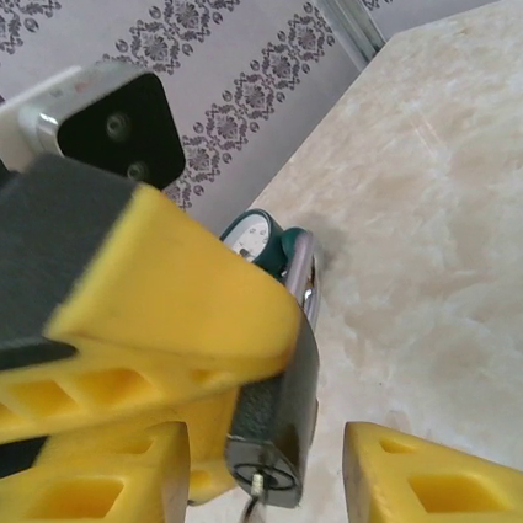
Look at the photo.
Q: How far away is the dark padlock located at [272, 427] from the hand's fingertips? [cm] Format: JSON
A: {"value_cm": 1.7}
